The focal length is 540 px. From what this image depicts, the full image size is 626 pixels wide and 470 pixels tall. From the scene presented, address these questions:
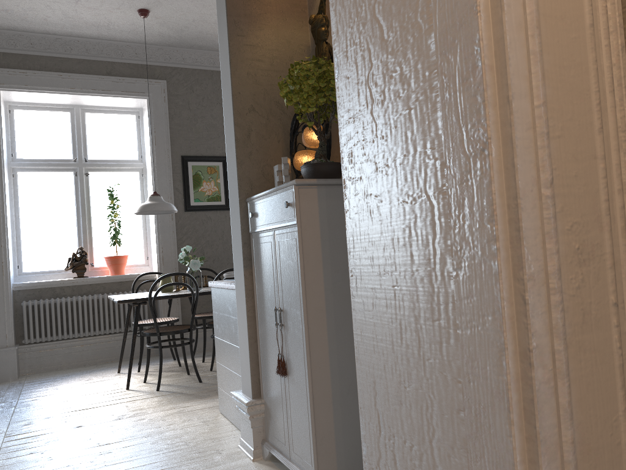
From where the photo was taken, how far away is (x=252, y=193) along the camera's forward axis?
9.03 ft

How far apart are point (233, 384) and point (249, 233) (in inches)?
39.9

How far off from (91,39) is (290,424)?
473 cm

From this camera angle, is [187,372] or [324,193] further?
[187,372]

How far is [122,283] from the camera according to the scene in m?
5.80

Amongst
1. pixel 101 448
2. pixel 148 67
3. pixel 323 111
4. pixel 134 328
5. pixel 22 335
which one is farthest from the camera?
pixel 148 67

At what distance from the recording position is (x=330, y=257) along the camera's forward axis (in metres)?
2.21

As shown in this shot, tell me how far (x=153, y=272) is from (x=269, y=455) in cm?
344

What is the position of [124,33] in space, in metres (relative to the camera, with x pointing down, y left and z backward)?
(-2.00, 2.11, -5.40)

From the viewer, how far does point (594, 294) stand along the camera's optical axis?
25.4 inches

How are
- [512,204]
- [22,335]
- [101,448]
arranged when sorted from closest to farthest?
[512,204] < [101,448] < [22,335]

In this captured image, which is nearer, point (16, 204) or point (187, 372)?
point (187, 372)

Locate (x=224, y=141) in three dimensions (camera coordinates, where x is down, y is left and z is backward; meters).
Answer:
(-1.06, 1.27, -6.17)

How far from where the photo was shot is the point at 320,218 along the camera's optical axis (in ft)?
7.22

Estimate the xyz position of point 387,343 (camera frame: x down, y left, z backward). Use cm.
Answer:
(17, -8, -84)

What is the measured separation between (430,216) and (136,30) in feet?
17.9

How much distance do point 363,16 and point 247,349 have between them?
2132mm

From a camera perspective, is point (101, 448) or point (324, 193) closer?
point (324, 193)

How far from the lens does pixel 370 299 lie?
2.89 feet

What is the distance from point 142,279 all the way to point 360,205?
547 cm

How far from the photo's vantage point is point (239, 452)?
109 inches

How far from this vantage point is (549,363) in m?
0.61

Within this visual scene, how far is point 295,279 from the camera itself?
7.30 feet
